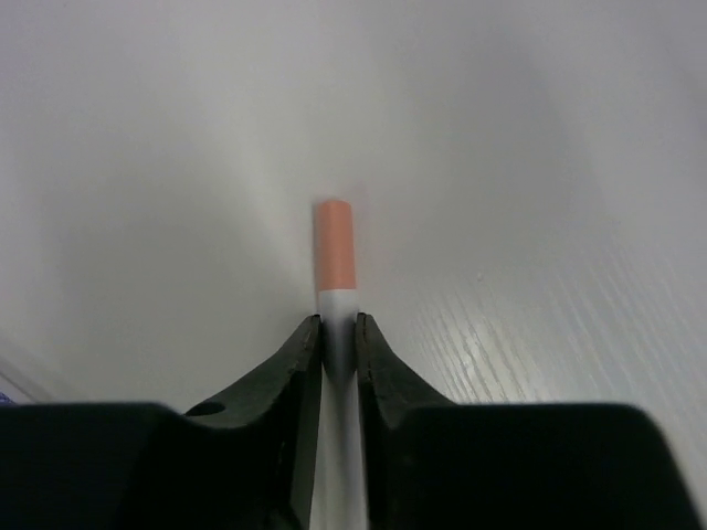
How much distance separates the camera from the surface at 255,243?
From the lens, the surface at 255,243 is about 14.9 centimeters away.
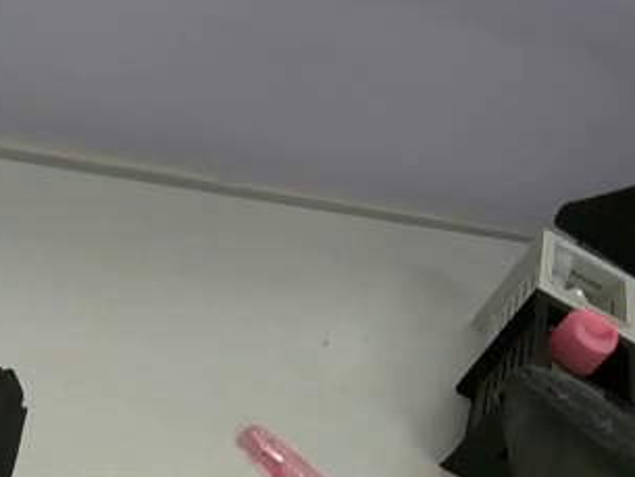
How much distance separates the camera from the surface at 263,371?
From the lens, the surface at 263,371 is about 63.9 centimeters away.
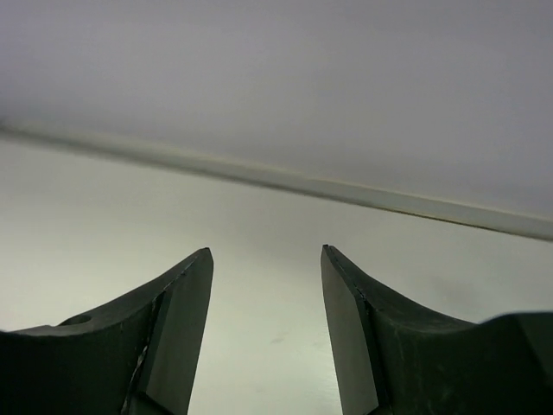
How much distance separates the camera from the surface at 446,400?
From the lens, the surface at 446,400 is about 4.6 centimeters away.
